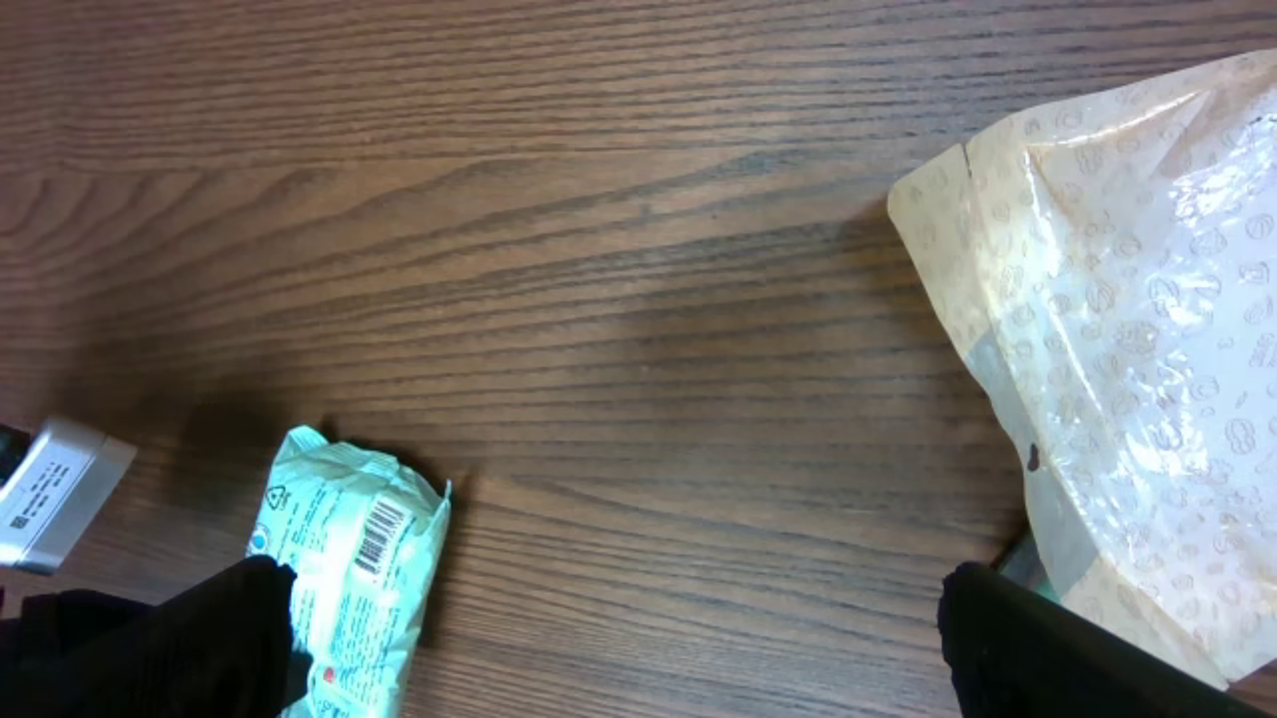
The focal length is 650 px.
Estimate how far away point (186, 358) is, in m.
0.290
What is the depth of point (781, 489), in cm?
22.4
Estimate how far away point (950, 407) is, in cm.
20.4
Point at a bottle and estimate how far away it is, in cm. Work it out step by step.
Position in the image: (64, 467)
Endpoints: (67, 421), (67, 551)
Span in the image = 551 - 421 = 130 px
Real span ~ 3.9 cm
Depth = focal length * real span / span in the image = 650 * 3.9 / 130 = 19.5 cm
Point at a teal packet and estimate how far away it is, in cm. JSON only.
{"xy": [352, 517], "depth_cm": 23.6}
